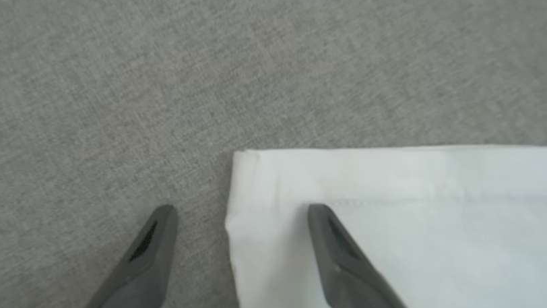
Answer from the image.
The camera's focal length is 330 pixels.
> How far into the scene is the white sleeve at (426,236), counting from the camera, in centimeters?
11.1 cm.
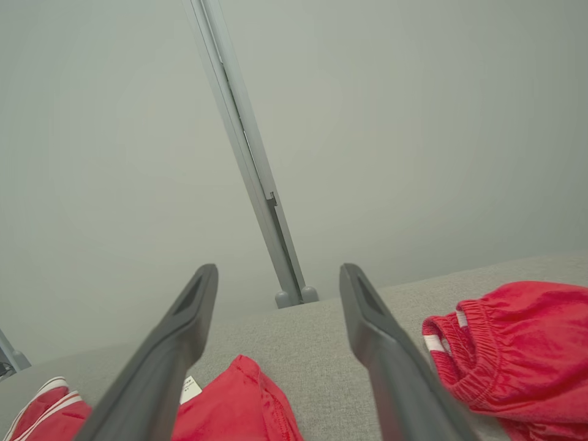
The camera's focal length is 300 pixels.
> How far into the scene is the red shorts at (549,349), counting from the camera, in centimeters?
21.6 cm.
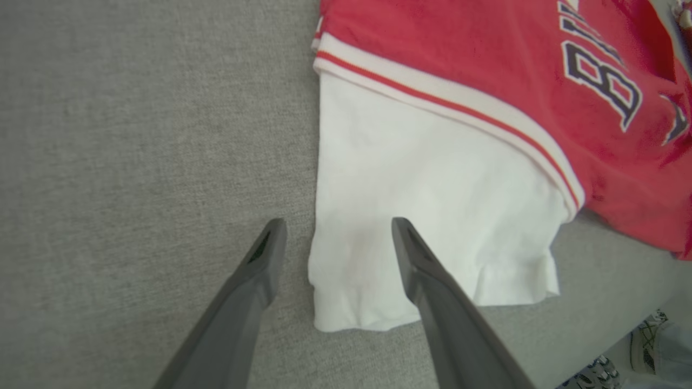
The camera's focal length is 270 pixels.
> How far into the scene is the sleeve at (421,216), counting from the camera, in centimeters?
13.0 cm.
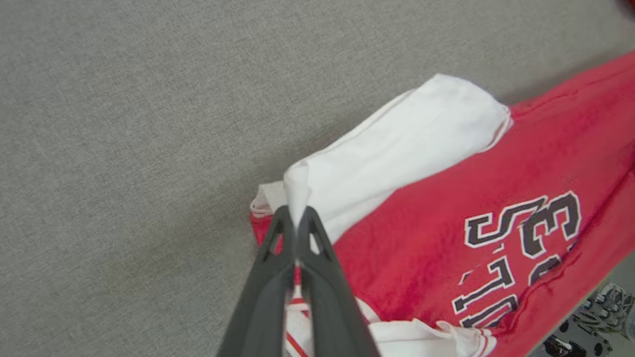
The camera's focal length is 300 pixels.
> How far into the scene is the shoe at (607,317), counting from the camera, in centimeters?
53.8 cm.
